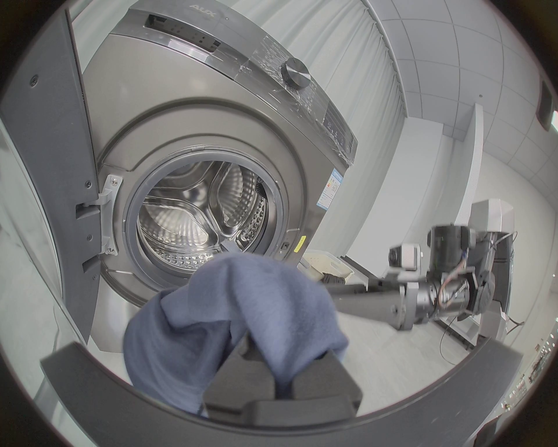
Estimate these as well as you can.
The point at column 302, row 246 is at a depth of 17.8 inches.
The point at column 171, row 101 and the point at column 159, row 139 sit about 2.1 inches from each other.
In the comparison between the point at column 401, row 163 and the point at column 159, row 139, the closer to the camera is the point at column 159, row 139.
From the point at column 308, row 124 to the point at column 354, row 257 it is 93.1 inches.
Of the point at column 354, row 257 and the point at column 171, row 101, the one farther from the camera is the point at column 354, row 257.
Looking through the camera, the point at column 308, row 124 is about 10.5 inches away.
